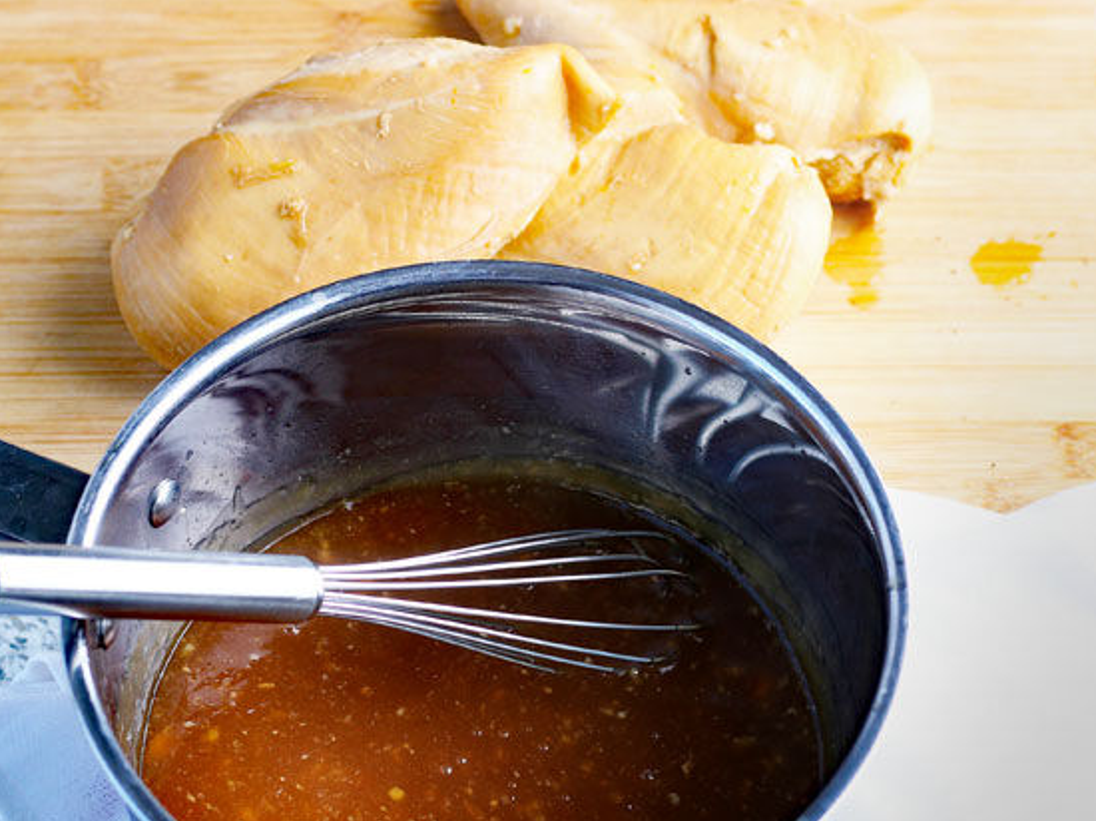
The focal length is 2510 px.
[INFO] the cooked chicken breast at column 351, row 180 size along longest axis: 0.15m
